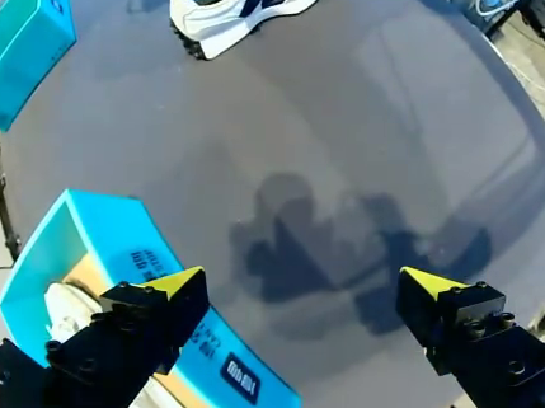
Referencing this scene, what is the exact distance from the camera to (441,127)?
1.038ft

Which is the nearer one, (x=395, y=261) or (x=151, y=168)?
(x=395, y=261)

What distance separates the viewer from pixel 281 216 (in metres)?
0.333

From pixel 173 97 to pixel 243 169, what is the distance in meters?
0.155

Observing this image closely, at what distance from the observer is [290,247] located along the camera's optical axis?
0.330 m

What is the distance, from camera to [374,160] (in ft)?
1.065

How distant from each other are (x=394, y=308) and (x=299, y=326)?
128 millimetres

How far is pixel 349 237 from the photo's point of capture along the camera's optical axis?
12.77 inches

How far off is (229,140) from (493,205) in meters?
0.400

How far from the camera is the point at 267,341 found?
12.93 inches

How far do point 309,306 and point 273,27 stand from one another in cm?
40.2

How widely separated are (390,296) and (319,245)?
0.394 feet

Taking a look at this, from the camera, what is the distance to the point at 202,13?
0.271m

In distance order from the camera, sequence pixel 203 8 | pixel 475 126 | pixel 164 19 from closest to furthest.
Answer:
pixel 203 8
pixel 475 126
pixel 164 19

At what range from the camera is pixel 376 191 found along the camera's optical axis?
1.060 feet

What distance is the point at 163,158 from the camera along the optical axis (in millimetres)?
350

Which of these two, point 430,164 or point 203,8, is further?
point 430,164

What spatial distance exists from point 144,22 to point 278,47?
27.1 cm

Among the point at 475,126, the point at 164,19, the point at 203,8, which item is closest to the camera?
the point at 203,8

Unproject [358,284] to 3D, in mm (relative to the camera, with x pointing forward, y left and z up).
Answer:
(321, -107, -105)

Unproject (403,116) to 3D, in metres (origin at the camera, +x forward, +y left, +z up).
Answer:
(0.322, -0.179, 0.118)

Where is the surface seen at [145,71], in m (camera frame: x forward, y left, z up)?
(0.360, 0.212, 0.202)
